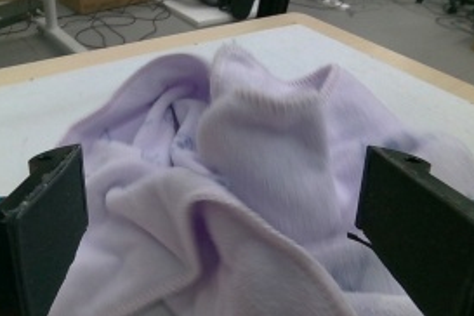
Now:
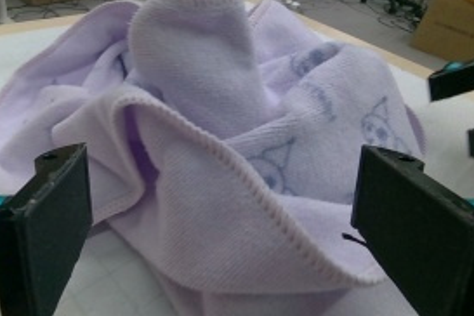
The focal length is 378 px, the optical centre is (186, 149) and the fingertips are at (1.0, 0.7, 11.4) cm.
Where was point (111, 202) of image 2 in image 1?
[165, 280]
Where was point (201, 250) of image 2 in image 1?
out of view
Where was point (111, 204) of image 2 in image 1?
[165, 282]
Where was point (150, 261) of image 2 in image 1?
out of view
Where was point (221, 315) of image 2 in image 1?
out of view
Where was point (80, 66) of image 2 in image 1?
[132, 117]
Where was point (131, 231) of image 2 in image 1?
[185, 313]
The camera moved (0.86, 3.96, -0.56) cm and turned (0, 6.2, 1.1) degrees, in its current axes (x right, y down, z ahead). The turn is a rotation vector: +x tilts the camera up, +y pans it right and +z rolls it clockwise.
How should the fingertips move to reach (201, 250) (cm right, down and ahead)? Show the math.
Same point in image 1: out of view, so can't triangulate
Depth by eye ≈ 12.6 cm
Right of the camera = (x − centre x) × depth / focal length = (201 − 186) × 12.6 / 378 = 0.5 cm
Down from the camera = (y − centre y) × depth / focal length = (250 − 149) × 12.6 / 378 = 3.4 cm
From the fingertips = (right, down, depth) − fingertips = (0.5, 3.4, 12.6) − (1.0, 0.7, 11.4) = (-0.5, 2.7, 1.2) cm
Is that point where the fingertips would close? no
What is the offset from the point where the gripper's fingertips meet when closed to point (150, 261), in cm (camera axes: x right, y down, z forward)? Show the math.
Same point in image 1: out of view, so can't triangulate
Depth by eye ≈ 18.3 cm
Right of the camera = (x − centre x) × depth / focal length = (150 − 186) × 18.3 / 378 = -1.7 cm
Down from the camera = (y − centre y) × depth / focal length = (261 − 149) × 18.3 / 378 = 5.4 cm
From the fingertips = (right, down, depth) − fingertips = (-1.7, 5.4, 18.3) − (1.0, 0.7, 11.4) = (-2.7, 4.7, 6.9) cm
Is that point where the fingertips would close? no
